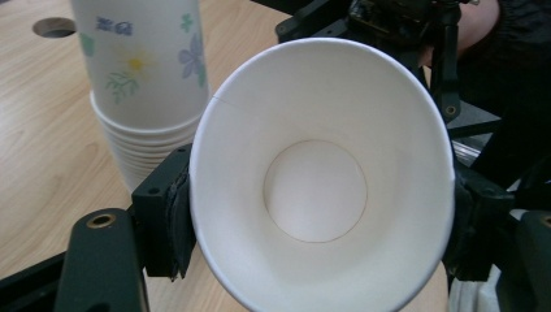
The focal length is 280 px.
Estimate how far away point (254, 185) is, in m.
0.112
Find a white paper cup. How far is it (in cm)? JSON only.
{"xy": [140, 35], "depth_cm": 12.7}
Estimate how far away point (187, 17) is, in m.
0.137
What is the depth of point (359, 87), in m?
0.089
